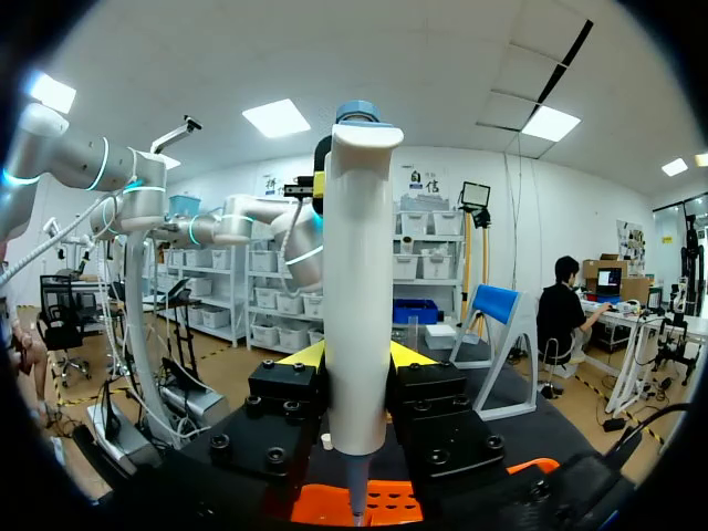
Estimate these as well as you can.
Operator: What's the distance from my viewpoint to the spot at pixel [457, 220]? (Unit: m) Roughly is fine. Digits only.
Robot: 2.1
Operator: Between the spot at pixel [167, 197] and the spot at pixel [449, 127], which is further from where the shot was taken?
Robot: spot at pixel [167, 197]
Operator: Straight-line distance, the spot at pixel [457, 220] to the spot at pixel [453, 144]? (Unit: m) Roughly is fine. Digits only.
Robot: 1.2
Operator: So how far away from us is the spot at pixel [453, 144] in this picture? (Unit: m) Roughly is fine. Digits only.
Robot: 2.6
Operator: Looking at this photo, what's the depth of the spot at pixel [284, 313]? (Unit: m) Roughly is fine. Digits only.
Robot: 2.3
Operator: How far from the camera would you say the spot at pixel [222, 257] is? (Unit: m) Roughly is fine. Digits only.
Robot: 2.5
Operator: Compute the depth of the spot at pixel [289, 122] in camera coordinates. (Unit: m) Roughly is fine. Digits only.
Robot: 2.2
